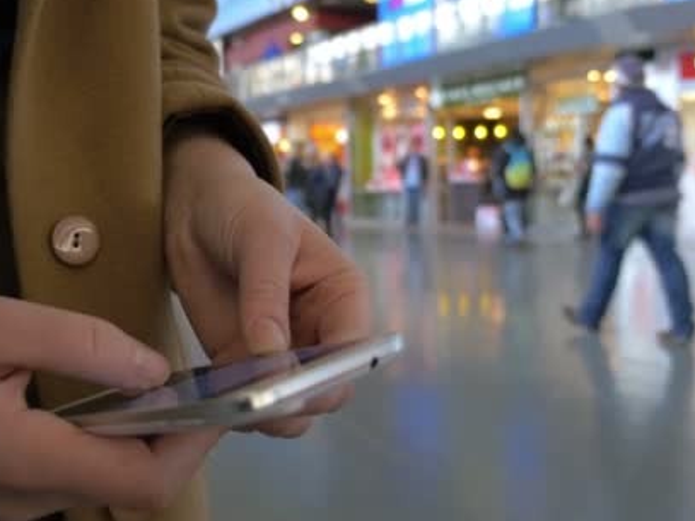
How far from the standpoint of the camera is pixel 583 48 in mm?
15251

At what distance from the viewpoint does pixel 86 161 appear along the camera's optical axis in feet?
2.65

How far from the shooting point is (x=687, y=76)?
571 inches

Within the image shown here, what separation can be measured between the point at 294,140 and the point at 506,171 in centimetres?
1655

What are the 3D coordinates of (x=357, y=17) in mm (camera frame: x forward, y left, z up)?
(28665, -338, 8185)

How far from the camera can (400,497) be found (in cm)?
266

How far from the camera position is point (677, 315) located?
5.17 metres

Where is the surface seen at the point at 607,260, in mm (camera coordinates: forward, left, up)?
(5447, -1635, 0)

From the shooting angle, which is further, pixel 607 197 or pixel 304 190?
pixel 304 190

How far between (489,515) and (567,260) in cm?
831

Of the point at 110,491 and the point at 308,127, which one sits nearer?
the point at 110,491

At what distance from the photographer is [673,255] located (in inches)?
207

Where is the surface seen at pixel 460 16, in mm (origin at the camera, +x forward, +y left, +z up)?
(19743, -2594, 5639)

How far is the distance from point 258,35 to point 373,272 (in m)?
25.4

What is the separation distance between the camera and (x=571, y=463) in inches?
117

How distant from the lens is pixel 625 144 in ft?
17.6

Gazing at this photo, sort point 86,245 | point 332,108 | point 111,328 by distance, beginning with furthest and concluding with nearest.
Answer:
point 332,108 → point 86,245 → point 111,328

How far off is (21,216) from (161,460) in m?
0.29

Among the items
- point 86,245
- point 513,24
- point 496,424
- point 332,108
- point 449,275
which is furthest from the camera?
point 332,108

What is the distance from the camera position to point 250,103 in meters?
28.8

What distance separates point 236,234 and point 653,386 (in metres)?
3.68

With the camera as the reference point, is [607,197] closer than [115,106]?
No

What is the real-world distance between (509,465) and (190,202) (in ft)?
7.67
